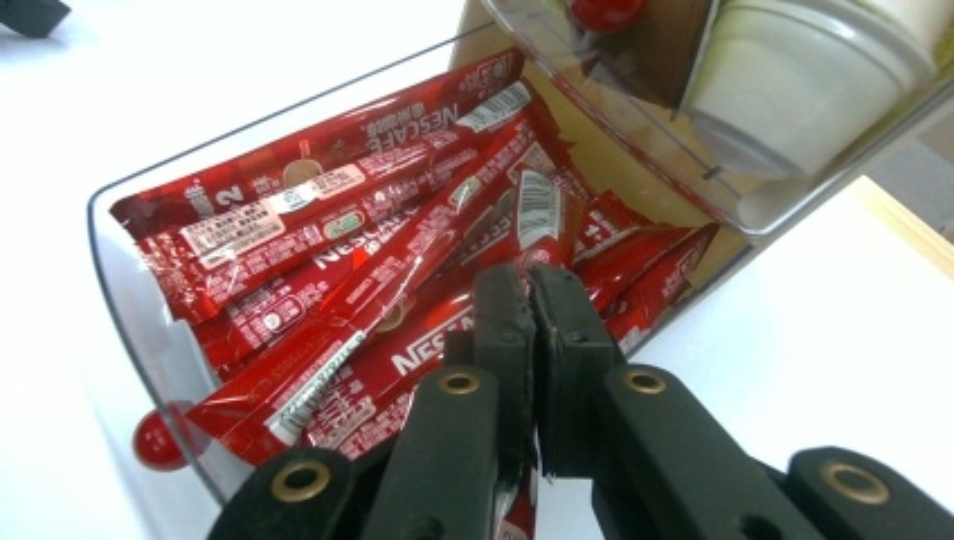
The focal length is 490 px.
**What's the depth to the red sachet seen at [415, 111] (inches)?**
6.7 in

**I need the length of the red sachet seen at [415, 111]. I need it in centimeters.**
14.5 cm

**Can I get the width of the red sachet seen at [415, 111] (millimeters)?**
14 mm

